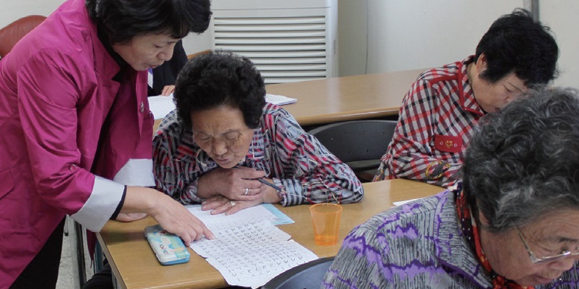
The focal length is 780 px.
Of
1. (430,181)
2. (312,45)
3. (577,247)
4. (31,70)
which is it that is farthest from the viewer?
(312,45)

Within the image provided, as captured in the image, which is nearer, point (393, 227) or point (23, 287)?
point (393, 227)

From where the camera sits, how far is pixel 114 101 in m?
1.86

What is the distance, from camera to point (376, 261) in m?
1.22

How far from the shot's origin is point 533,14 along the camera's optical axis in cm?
329

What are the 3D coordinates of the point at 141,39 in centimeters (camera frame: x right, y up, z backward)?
(-32, 23, -166)

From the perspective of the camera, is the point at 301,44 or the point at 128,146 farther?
the point at 301,44

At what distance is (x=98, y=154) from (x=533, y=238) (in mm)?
1164

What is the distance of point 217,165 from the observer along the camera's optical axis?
214cm

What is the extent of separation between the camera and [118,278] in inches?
67.3

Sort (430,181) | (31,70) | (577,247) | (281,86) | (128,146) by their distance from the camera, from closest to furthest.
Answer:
(577,247) → (31,70) → (128,146) → (430,181) → (281,86)

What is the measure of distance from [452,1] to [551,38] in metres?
1.71

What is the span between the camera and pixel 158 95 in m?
3.33

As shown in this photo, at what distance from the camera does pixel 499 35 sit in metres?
2.28

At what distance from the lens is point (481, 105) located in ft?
7.99

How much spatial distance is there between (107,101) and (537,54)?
119 cm

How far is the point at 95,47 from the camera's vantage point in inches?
67.4

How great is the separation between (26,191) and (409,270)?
3.15ft

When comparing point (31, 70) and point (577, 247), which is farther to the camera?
point (31, 70)

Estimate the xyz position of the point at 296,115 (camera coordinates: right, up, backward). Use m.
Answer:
(0.03, 0.11, -3.04)

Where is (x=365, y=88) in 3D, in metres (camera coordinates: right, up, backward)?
(0.34, 0.25, -3.55)

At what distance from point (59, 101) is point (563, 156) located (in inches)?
40.1

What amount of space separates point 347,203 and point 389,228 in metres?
0.90
